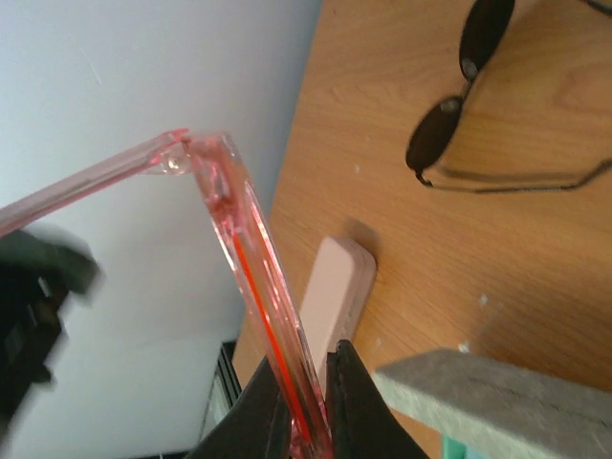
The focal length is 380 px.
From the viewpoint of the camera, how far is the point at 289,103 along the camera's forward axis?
26.34 inches

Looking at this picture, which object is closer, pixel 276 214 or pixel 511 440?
pixel 511 440

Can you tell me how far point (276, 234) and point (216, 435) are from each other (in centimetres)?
53.8

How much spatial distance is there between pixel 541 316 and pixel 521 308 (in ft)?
0.042

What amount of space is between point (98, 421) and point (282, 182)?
59.1 centimetres

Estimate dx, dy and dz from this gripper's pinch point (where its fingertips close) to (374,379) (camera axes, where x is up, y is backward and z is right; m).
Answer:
(-0.056, -0.122, 0.039)

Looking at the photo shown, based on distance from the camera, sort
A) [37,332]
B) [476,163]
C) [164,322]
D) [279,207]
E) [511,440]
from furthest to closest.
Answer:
[164,322] → [279,207] → [476,163] → [37,332] → [511,440]

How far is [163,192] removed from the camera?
63.4 centimetres

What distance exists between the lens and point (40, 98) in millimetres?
526

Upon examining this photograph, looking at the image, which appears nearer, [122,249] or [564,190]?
[564,190]

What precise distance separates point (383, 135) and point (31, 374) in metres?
0.335

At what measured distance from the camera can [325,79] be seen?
0.510 metres

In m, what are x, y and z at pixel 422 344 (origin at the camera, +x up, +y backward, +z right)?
(-0.093, -0.298, 0.093)

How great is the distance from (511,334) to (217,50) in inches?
22.56

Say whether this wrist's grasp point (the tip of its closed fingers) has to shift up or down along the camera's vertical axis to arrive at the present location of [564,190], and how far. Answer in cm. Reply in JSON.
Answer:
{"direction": "up", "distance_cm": 5.4}

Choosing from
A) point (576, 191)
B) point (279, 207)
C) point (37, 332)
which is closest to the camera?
point (37, 332)

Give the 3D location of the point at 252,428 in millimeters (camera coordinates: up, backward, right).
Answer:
(-30, -56, -8)

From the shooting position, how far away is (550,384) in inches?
7.10

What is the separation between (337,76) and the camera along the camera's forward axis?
0.483 m

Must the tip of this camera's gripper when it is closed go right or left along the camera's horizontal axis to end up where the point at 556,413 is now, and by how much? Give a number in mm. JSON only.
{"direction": "right", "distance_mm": 103}

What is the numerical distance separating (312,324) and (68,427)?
24.02 inches

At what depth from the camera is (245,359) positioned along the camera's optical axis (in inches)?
25.43

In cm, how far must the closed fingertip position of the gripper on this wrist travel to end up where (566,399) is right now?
14.2

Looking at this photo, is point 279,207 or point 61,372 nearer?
point 279,207

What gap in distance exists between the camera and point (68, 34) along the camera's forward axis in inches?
20.30

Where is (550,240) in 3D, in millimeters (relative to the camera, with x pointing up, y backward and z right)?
(-8, -220, 145)

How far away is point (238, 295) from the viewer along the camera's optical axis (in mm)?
752
